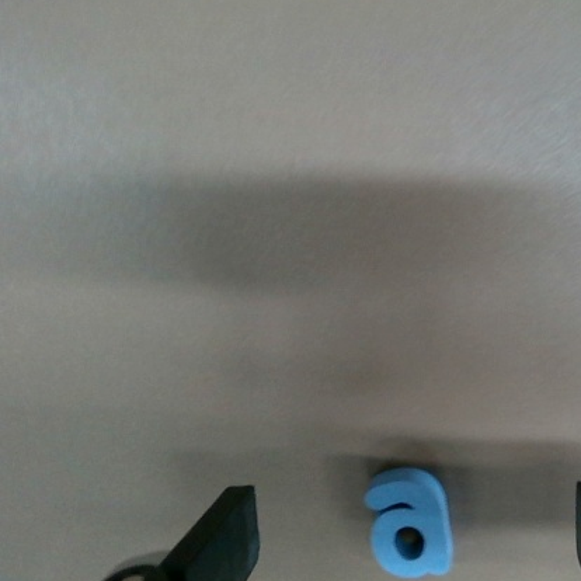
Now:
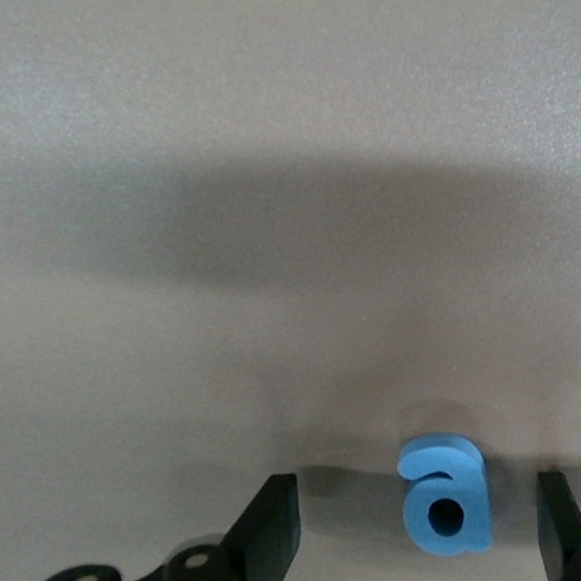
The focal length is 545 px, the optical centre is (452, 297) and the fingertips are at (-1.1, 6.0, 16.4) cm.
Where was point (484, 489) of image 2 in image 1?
[446, 514]
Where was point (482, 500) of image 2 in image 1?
[442, 526]
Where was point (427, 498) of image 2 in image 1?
[392, 526]
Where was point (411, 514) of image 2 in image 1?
[378, 539]
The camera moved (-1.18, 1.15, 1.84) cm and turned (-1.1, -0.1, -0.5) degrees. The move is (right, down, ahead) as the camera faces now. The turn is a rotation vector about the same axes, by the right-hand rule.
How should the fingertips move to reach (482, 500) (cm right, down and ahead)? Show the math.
In image 1: (442, 526)
Lens distortion: small
With the camera's turn undone = (442, 526) rotated by (1.1, 0.1, 0.5) degrees = (441, 514)
Shift in x = 441 - 482 = -41 px
Pixels from centre = 441 - 452 = -11 px
Depth = (focal length * move right - pixels from centre * move ahead) / shift = (545 * (-1.18) - (-11) * 1.84) / (-41) = (-643.1 - (-20.24)) / (-41) = -622.86 / (-41) = 15.2 cm
Right of the camera = (x - centre x) * depth / focal length = (482 - 452) * 15.2 / 545 = 0.8 cm
Down from the camera = (y - centre y) * depth / focal length = (500 - 297) * 15.2 / 545 = 5.7 cm
Offset = (right, down, depth) - fingertips = (0.8, 5.7, 15.2) - (-1.1, 6.0, 16.4) = (1.9, -0.3, -1.2) cm
Would closing now pinch that exact spot? yes
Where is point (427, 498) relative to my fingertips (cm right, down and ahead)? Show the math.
In image 1: (392, 526)
Lens distortion: small
With the camera's turn undone = (392, 526) rotated by (1.1, 0.1, 0.5) degrees = (391, 513)
Shift in x = 391 - 427 = -36 px
Pixels from centre = 391 - 452 = -61 px
Depth = (focal length * move right - pixels from centre * move ahead) / shift = (545 * (-1.18) - (-61) * 1.84) / (-36) = (-643.1 - (-112.24)) / (-36) = -530.86 / (-36) = 14.7 cm
Right of the camera = (x - centre x) * depth / focal length = (427 - 452) * 14.7 / 545 = -0.7 cm
Down from the camera = (y - centre y) * depth / focal length = (498 - 297) * 14.7 / 545 = 5.4 cm
Offset = (right, down, depth) - fingertips = (-0.7, 5.4, 14.7) - (-1.1, 6.0, 16.4) = (0.4, -0.6, -1.7) cm
Would closing now pinch that exact spot? yes
